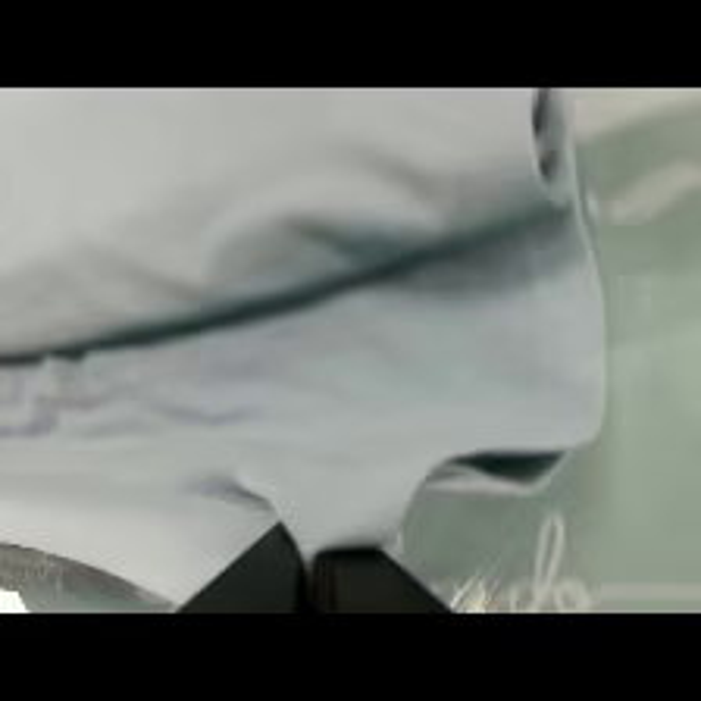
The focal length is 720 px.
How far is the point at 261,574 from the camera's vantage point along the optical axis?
148 millimetres

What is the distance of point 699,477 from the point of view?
0.22 m

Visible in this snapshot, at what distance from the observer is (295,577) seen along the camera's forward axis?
15.4 cm

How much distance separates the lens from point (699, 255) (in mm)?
200

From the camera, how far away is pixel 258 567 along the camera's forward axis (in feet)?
0.50
